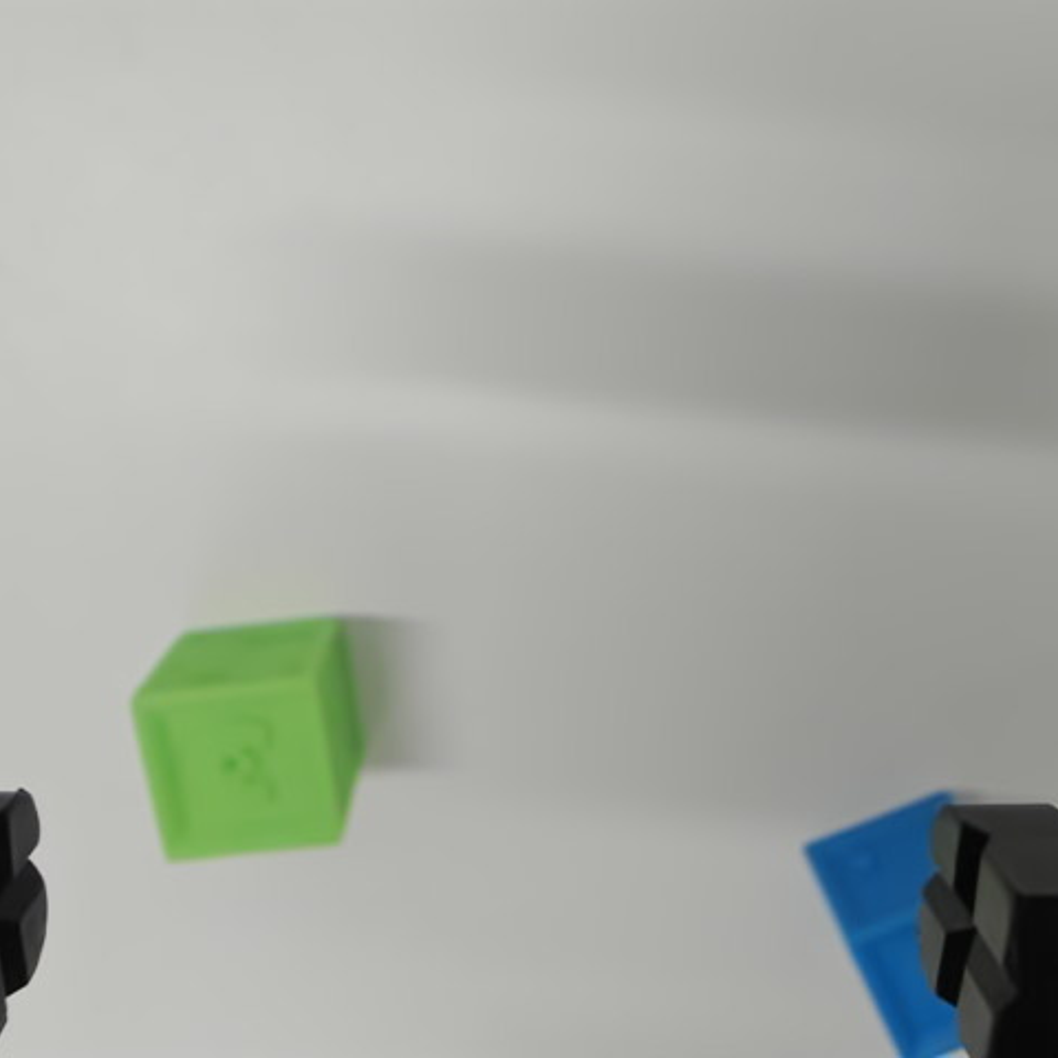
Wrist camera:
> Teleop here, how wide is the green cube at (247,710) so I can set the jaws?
roughly 6.9 centimetres
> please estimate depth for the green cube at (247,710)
roughly 32.6 centimetres
